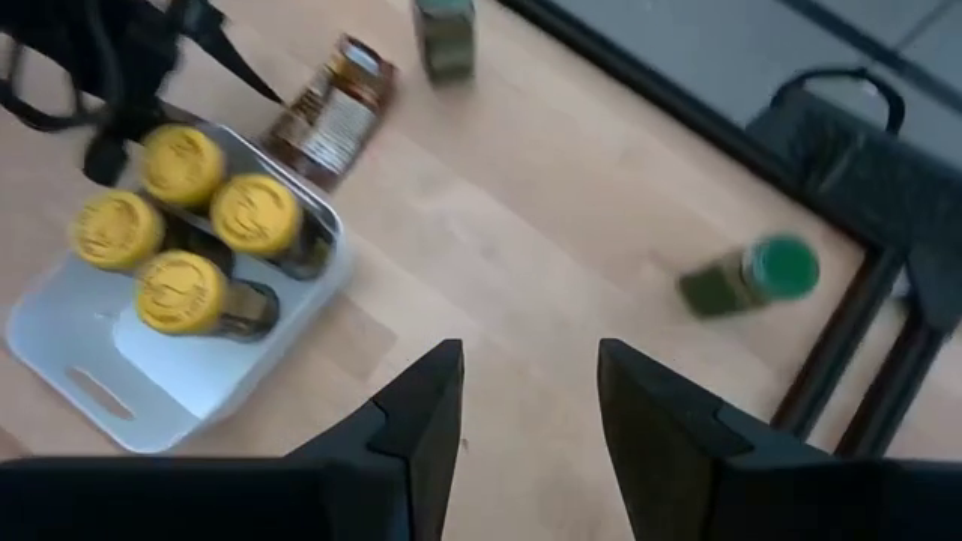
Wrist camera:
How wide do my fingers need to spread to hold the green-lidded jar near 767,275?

41 mm

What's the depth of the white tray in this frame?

378 mm

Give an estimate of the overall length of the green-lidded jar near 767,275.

106 mm

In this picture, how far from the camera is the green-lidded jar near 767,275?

306 mm

